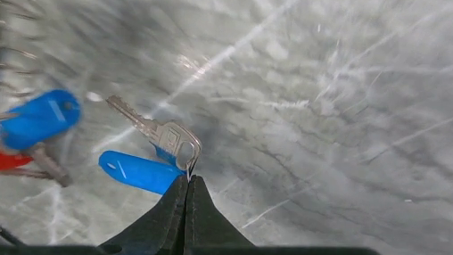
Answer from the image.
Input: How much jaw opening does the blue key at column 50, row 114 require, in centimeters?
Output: 2.1cm
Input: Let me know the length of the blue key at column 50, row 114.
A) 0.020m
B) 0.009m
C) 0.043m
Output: C)
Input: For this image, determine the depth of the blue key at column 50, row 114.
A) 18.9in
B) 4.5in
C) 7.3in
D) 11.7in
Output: C)
